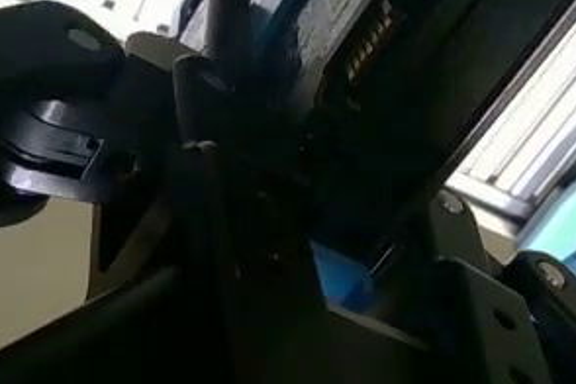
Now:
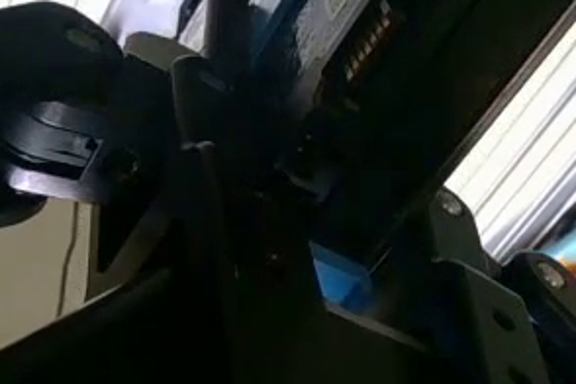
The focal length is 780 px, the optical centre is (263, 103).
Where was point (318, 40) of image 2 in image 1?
moved
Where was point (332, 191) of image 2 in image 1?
moved
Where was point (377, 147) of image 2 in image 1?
moved
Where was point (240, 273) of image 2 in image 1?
on the gripper
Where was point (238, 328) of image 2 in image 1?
on the gripper
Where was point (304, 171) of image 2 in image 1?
moved
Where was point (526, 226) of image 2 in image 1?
out of view
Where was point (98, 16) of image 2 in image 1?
out of view
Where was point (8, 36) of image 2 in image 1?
on the gripper
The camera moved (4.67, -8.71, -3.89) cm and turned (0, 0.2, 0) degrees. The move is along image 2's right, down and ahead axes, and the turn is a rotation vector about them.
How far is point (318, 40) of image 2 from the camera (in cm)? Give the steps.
Match in image 1: it moved, so can't triangulate
Depth by eye ~ 12.1 cm
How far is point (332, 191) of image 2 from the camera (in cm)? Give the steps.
Match in image 1: it moved, so can't triangulate
Depth by eye ~ 11.7 cm
